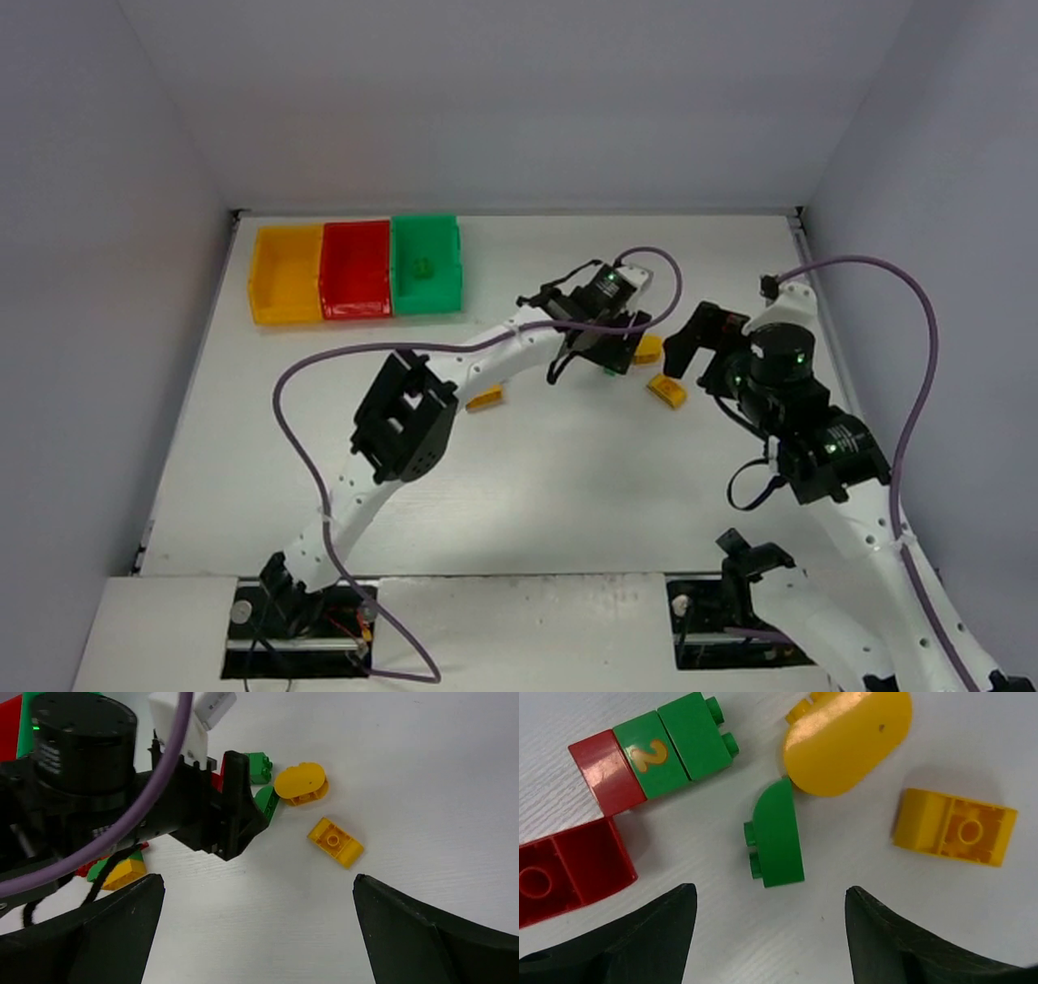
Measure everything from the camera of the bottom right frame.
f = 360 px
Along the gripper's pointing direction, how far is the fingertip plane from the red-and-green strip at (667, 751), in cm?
4.0 centimetres
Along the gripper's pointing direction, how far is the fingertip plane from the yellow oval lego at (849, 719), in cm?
5.6 centimetres
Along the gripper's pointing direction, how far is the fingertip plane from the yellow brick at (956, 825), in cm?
4.3 centimetres
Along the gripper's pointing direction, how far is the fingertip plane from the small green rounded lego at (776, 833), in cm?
2.3 centimetres
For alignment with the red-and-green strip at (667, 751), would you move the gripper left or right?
left
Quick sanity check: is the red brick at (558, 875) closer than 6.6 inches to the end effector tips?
yep
